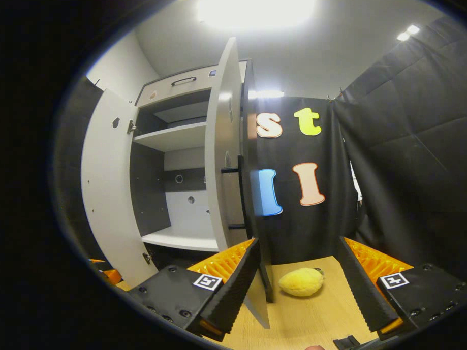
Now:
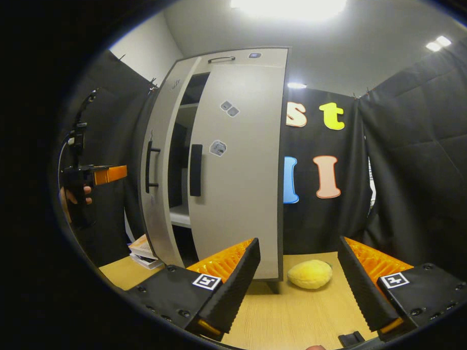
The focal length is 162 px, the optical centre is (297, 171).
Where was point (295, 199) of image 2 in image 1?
[279, 210]
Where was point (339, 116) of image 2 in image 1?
[314, 120]
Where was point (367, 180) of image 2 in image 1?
[351, 182]
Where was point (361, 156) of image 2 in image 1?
[341, 159]
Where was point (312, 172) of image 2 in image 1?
[293, 181]
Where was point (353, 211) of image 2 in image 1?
[341, 215]
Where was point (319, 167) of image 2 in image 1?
[299, 175]
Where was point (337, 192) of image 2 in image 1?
[321, 198]
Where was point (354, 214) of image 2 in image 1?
[342, 218]
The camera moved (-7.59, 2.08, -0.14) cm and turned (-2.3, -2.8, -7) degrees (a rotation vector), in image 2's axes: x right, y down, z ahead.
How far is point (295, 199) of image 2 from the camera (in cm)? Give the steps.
In image 1: (279, 210)
Lens distortion: too large to triangulate
Depth by eye ~ 88.2 cm
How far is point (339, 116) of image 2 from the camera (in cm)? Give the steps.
In image 1: (314, 120)
Lens distortion: too large to triangulate
Depth by eye ~ 115.1 cm
